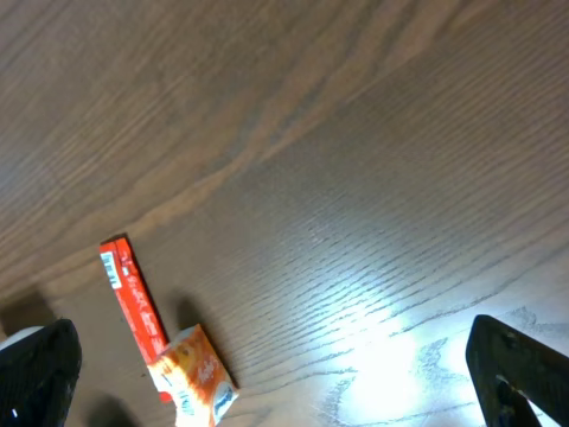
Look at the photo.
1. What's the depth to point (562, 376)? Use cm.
about 6.8 centimeters
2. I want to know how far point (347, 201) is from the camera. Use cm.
about 27.8 centimeters
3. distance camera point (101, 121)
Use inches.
about 12.3 inches
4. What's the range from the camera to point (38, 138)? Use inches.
about 13.1 inches
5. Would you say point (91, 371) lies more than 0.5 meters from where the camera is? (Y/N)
N
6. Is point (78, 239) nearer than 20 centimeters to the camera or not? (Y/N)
N
